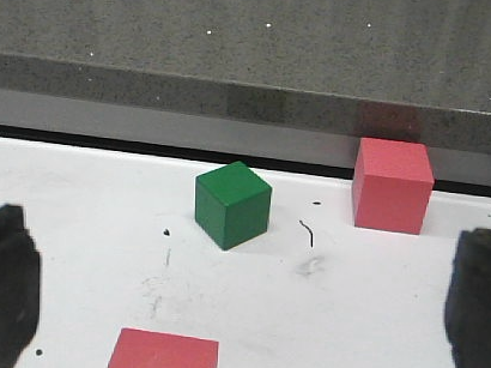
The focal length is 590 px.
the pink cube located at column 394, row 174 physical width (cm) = 7
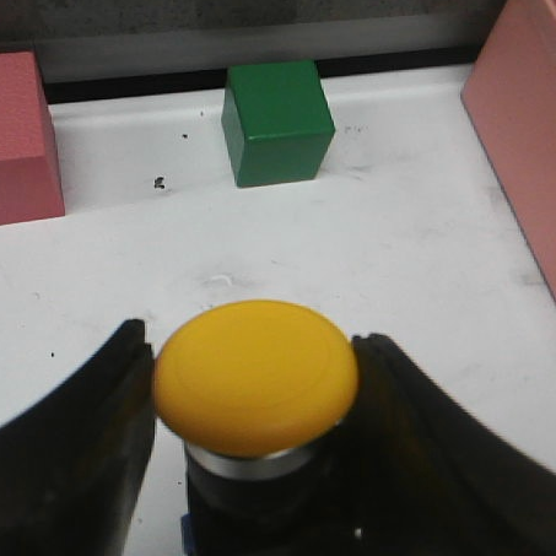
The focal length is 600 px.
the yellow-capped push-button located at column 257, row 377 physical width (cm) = 4
